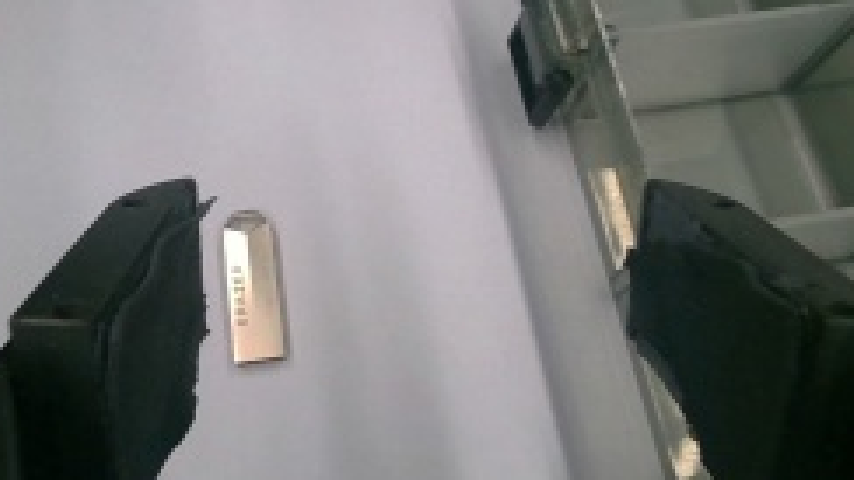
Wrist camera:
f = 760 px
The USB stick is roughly fourteen millimetres across.
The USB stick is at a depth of one hundred eighty-six millimetres.
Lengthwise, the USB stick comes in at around thirty-eight millimetres.
